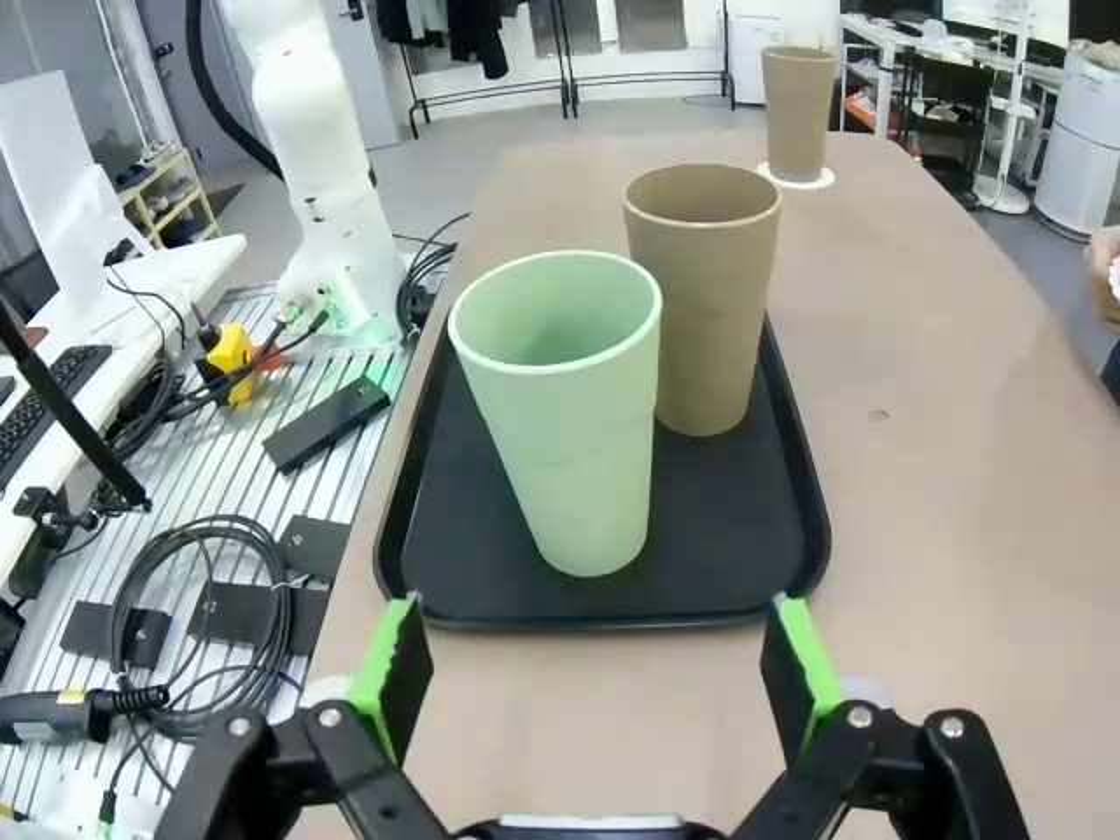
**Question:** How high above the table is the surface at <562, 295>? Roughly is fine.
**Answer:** Its height is 14 cm.

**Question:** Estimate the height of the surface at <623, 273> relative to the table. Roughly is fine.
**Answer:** It's 16 cm up.

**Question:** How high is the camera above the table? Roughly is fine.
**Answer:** It's 30 cm up.

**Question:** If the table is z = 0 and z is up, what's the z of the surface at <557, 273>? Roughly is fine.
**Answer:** It's 15 cm up.

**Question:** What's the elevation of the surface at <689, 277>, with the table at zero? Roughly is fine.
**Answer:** Its height is 13 cm.

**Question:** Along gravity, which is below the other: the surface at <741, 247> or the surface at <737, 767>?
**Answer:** The surface at <737, 767> is lower.

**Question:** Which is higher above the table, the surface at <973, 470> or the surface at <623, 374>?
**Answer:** The surface at <623, 374> is higher.

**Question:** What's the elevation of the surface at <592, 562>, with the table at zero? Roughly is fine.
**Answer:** It's 2 cm up.

